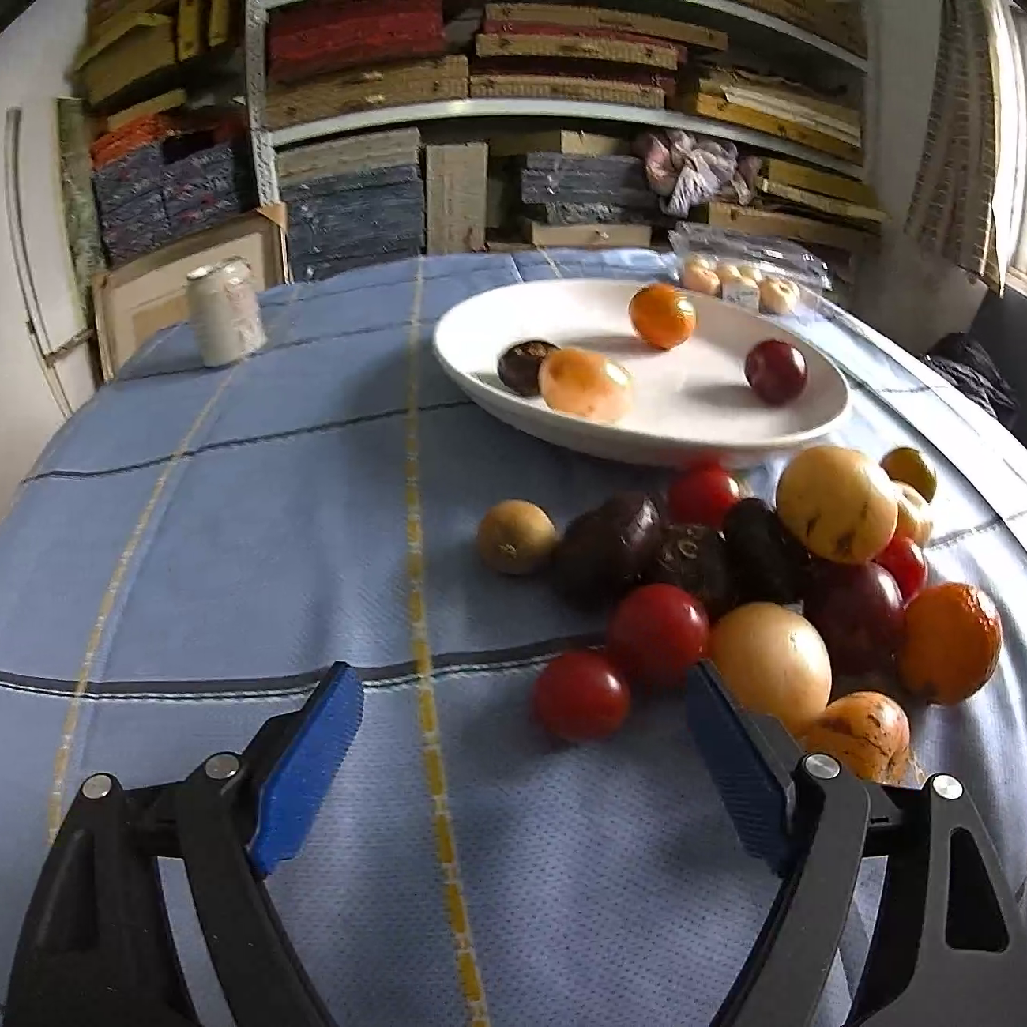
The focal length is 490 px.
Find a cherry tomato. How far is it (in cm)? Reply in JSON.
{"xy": [656, 636], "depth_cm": 12.9}
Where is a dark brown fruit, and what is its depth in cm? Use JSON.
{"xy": [686, 561], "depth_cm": 15.9}
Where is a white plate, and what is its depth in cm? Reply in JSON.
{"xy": [695, 404], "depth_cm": 26.4}
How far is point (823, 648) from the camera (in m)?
0.13
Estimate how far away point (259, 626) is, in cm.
16.4
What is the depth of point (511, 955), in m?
0.09
